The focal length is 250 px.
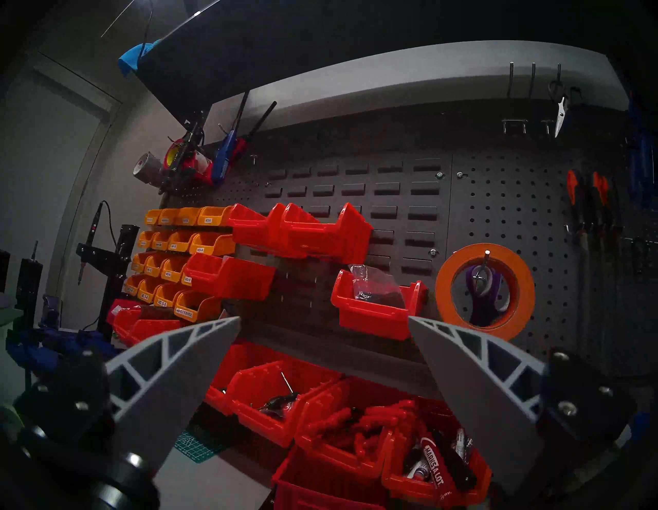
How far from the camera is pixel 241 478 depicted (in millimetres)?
300

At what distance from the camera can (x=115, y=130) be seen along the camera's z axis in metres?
1.820

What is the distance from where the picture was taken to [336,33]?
0.547 m

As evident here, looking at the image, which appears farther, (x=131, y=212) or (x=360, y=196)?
(x=131, y=212)

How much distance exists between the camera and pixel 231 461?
335mm

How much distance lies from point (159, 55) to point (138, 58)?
0.279 feet

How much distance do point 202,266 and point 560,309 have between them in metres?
0.628

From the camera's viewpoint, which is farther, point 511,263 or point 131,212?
point 131,212

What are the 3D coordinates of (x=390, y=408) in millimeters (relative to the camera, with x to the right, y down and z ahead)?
(77, 183, 277)

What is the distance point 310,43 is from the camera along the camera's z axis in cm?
58.9

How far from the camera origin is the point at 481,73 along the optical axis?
0.577 m

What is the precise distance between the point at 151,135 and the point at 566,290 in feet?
6.448

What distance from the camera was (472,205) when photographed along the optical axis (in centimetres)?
41.9

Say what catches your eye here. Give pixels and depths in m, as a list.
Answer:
- orange tape roll (484,290): 0.319 m
- metal hook (487,253): 0.264 m

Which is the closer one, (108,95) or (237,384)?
(237,384)

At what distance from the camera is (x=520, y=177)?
391mm

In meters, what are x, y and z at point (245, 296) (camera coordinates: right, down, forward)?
(-0.157, 0.085, 0.487)

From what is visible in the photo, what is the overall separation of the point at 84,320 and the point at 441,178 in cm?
198.7
